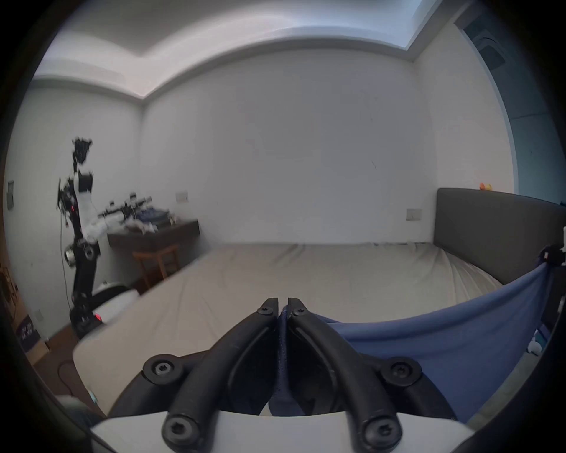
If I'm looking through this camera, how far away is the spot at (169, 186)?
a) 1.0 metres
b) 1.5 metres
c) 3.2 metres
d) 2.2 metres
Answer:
b) 1.5 metres
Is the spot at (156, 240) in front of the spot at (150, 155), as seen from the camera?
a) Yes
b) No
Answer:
a) Yes
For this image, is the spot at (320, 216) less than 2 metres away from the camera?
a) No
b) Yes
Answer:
b) Yes
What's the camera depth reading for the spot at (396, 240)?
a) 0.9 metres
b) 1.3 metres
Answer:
b) 1.3 metres
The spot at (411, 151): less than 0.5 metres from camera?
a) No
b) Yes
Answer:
a) No
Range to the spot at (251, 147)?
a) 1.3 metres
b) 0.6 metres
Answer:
a) 1.3 metres
